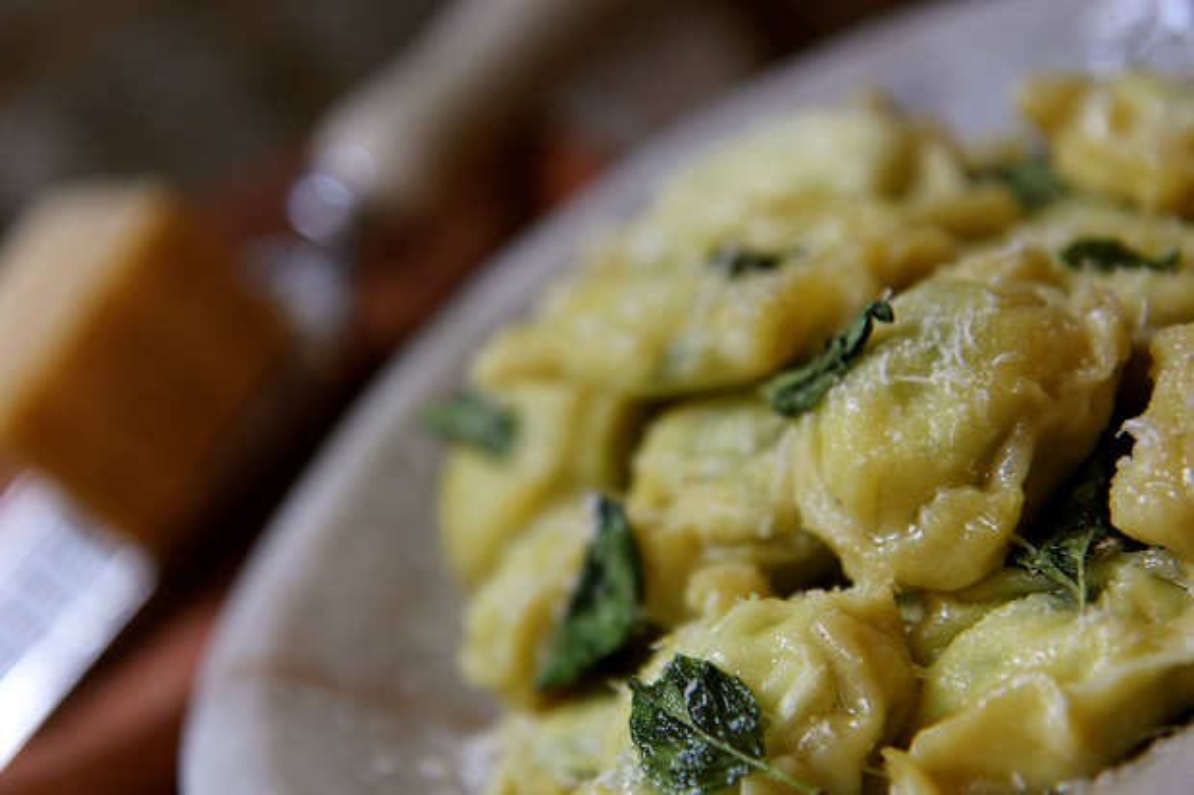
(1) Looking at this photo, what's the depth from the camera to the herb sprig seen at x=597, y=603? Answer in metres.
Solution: 0.271 m.
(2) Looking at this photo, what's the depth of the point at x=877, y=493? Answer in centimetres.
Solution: I'd estimate 23.6 cm.
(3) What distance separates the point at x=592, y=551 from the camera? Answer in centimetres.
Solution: About 27.3 cm from the camera.
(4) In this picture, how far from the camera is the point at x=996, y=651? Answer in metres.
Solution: Around 0.225 m.
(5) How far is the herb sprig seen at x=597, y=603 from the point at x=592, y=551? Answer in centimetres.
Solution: Around 0.7 cm, point to point.
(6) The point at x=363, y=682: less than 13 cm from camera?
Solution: No.
